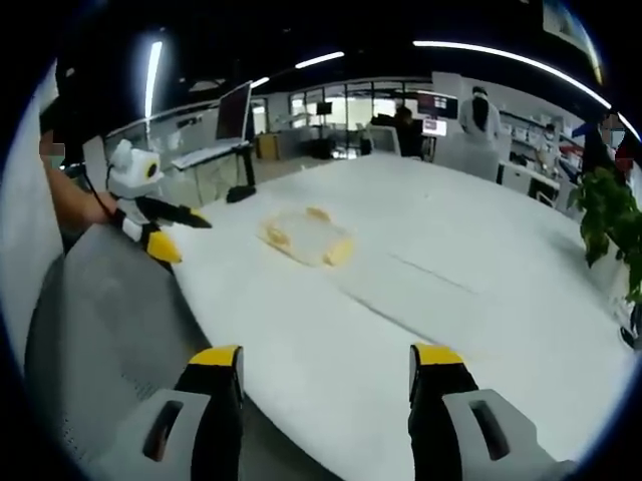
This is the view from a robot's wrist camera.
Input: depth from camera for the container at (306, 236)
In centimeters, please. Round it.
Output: 39 cm
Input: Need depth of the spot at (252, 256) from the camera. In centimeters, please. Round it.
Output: 35 cm
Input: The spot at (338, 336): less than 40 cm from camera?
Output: yes
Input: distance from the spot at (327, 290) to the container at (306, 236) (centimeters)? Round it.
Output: 14 cm
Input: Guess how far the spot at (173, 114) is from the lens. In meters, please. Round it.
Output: 3.69 m
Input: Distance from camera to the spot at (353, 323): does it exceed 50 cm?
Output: no
